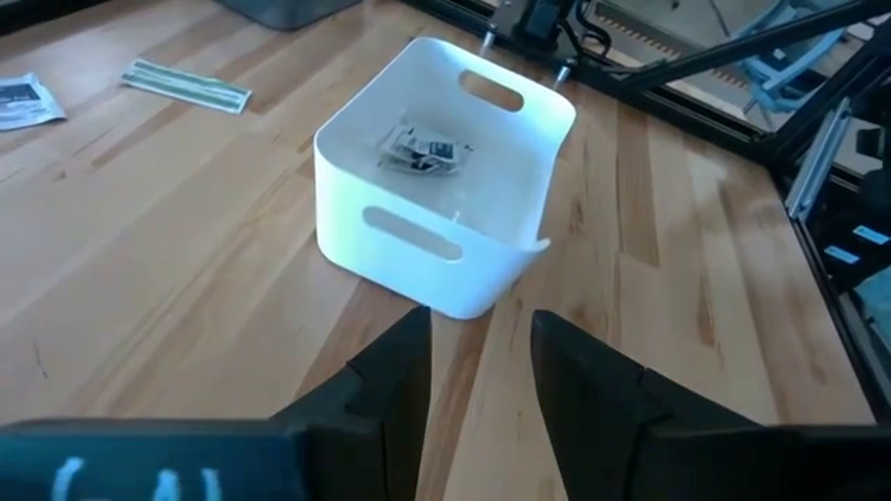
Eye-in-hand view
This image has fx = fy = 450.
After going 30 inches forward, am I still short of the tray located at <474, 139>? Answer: no
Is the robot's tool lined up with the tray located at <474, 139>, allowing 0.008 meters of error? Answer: no
